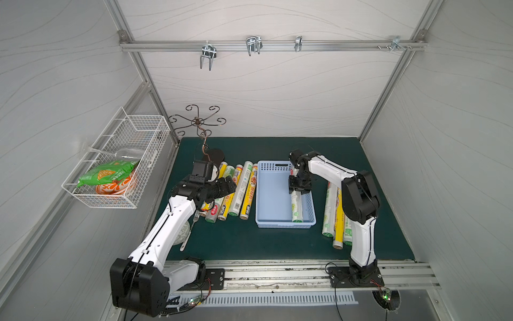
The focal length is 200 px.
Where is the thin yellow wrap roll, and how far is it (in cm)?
(246, 207), 90.2 cm
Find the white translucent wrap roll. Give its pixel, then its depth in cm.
(234, 211), 88.8 cm
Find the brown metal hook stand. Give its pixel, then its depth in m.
(198, 122), 0.862 m
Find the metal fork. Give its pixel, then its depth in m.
(197, 214), 0.910 m
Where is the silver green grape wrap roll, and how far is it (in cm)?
(213, 215), 87.7 cm
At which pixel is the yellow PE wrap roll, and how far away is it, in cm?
(228, 201), 92.1 cm
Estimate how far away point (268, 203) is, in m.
0.94
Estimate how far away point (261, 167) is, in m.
1.04
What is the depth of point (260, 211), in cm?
91.6
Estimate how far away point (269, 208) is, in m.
0.93
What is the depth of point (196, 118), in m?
0.85
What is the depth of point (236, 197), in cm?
92.9
